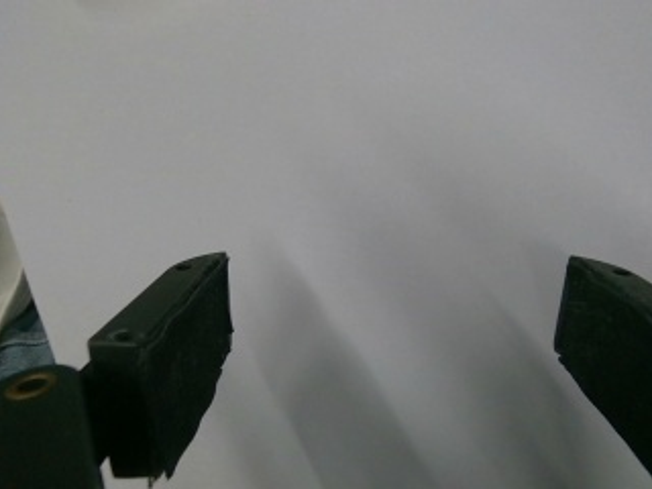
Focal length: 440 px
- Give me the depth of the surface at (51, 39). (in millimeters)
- Approximately 207 mm.
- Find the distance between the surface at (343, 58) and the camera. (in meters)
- Looks like 0.16 m.
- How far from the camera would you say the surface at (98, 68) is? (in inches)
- 7 in from the camera.
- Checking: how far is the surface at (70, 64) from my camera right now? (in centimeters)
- Its depth is about 20 cm.
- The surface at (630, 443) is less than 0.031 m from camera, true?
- Nope
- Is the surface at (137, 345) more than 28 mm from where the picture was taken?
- Yep
